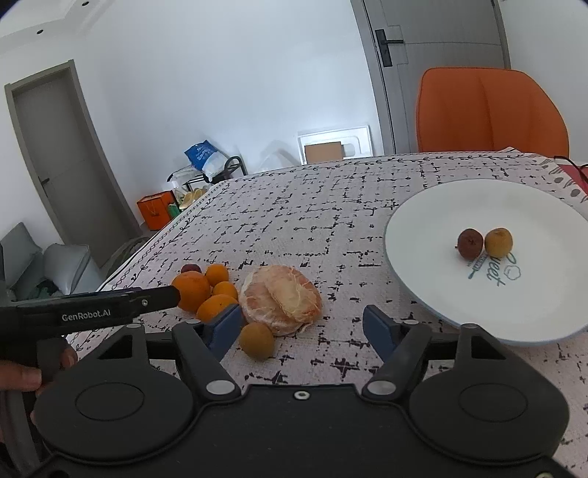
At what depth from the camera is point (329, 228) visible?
305mm

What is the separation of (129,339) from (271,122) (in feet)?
5.995

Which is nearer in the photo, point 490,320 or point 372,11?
point 490,320

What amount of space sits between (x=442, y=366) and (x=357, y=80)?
1.627 m

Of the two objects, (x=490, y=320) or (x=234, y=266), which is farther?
(x=234, y=266)

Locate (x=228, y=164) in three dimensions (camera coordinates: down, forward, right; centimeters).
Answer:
(-56.9, 189.9, -53.2)

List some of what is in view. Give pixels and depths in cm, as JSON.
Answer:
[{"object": "white plate", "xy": [434, 257], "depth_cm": 21.8}, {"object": "yellow fruit", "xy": [498, 242], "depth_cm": 18.5}, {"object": "pomelo", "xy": [280, 299], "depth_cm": 20.3}, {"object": "dark red fruit", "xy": [470, 243], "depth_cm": 19.7}]

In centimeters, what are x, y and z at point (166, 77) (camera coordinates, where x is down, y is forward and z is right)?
(-126.7, 163.4, -103.4)

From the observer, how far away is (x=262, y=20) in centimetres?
126.9

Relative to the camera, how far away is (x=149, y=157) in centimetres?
211.8

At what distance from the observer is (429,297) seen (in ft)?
0.536

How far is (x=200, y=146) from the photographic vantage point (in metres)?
1.814

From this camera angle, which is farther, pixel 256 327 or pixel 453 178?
pixel 453 178

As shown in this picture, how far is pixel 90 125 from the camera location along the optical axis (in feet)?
6.006

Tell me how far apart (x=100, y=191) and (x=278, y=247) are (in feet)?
8.688

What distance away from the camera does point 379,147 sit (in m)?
1.584

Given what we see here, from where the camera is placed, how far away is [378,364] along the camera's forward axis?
0.162 m

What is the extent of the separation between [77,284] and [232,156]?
138.9 cm
